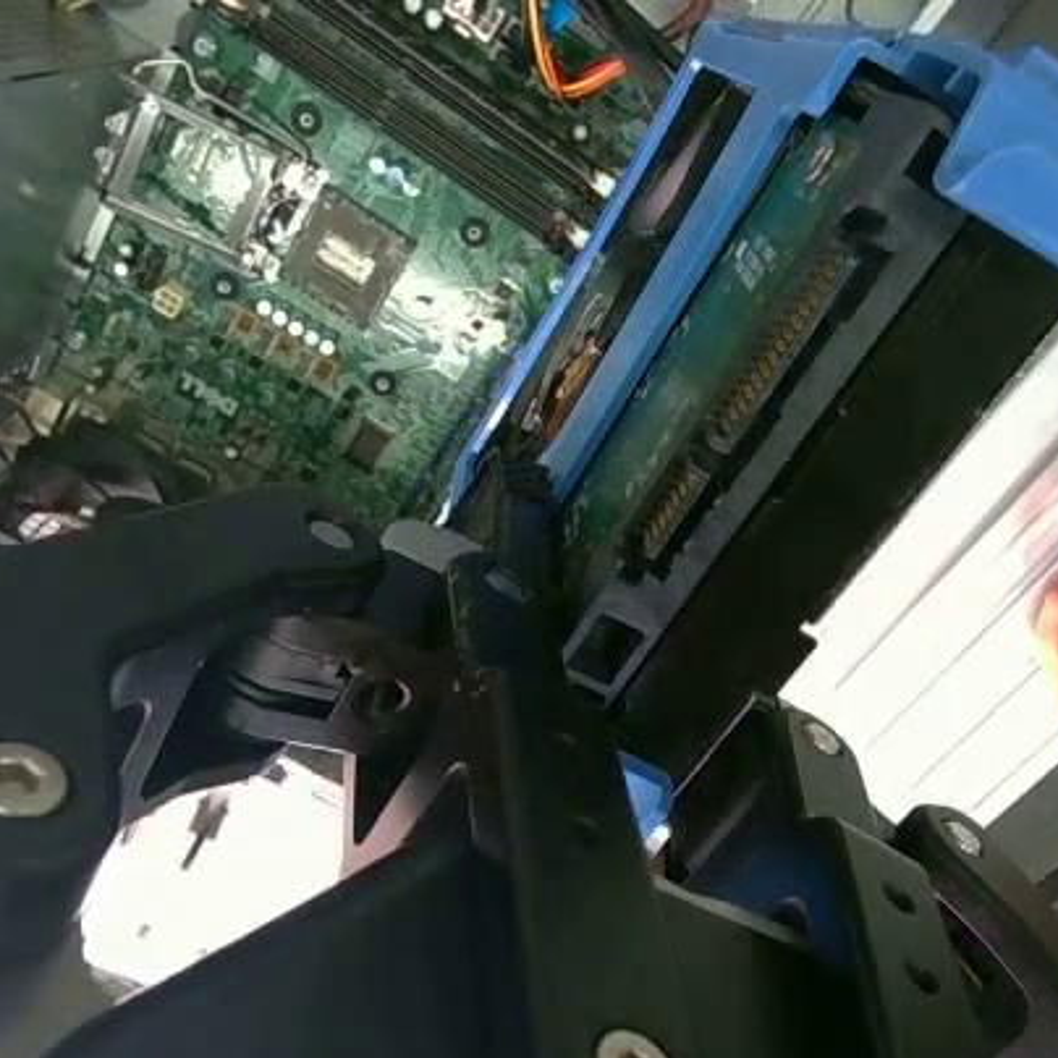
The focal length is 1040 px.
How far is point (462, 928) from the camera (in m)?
0.076
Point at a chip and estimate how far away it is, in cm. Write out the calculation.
Location: (346, 260)
Edges: (301, 229), (392, 287)
Size in the image = √((392 − 301)² + (287 − 229)²) = 108 px
Actual size ≈ 4.1 cm
Depth = focal length × actual size ÷ size in the image = 1040 × 4.1 ÷ 108 = 39.5 cm
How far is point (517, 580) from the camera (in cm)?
11.8
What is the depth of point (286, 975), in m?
0.067
